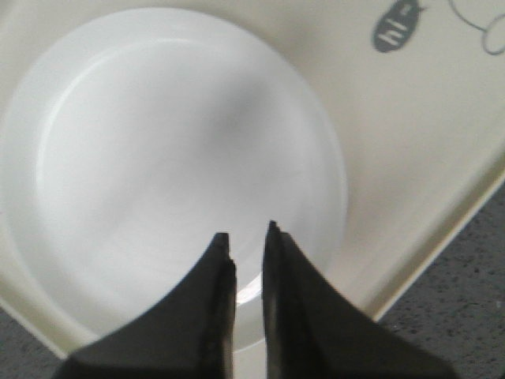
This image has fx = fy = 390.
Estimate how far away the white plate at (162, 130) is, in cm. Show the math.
Real size ~ 18.1 cm
Edge pixels: (80, 324), (258, 39)
Apparent size = sqrt((258 - 80)**2 + (324 - 39)**2) = 336 px
Depth = focal length * real size / apparent size = 390 * 18.1 / 336 = 21.0 cm
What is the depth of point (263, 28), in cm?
20.1
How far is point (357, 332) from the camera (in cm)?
6.8
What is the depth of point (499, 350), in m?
0.202
